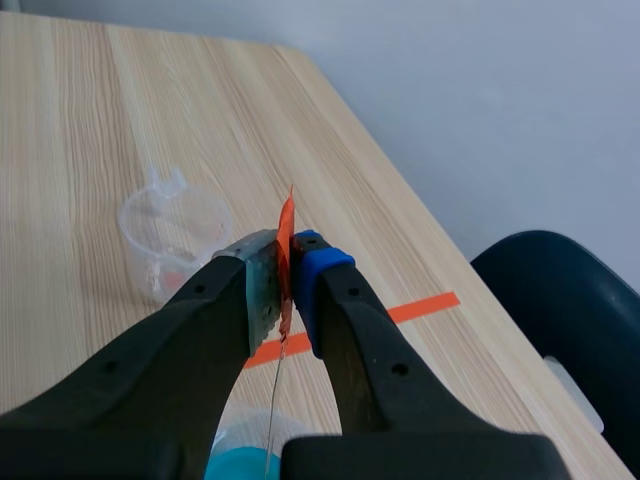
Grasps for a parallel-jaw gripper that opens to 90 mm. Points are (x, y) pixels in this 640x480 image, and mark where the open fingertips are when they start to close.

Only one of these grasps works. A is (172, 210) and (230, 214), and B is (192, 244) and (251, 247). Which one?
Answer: B

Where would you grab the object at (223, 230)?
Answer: [[205, 241], [239, 241]]

